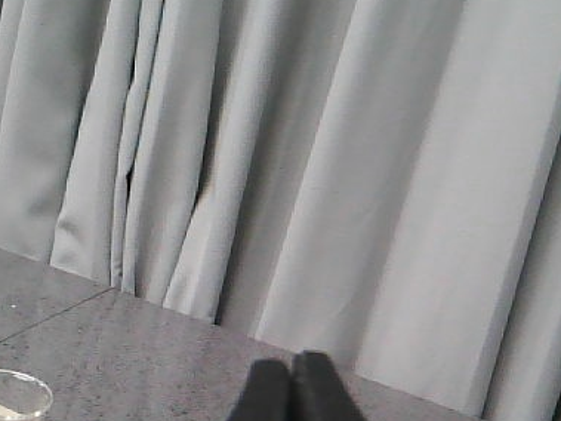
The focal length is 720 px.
[request] At what distance from the camera does the surface at 256,42 appear? (in inches) Answer in JSON.
[reply] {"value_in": 29.3}
[request] How far from the camera would you say the surface at 221,82 is? (in inches) Answer in JSON.
[reply] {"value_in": 31.3}
[request] How far does the surface at 165,151 lie from the point of view of this shot? (in inches) Answer in JSON.
[reply] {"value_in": 30.8}
[request] So how far away from us is the surface at 11,352 in this picture? (in inches) Answer in JSON.
[reply] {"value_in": 23.4}
[request] Is the surface at 259,178 more distant from the camera than 20 in? Answer in JSON.
[reply] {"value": true}
[request] What's the range from the camera to the surface at 162,227? (in inches) Answer in JSON.
[reply] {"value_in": 31.7}
[request] Estimate depth: the surface at 244,203. (in inches) Answer in JSON.
[reply] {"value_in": 31.1}
[request] Distance from the surface at 259,178 to the surface at 244,203? (in inches) Answer in JSON.
[reply] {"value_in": 1.3}
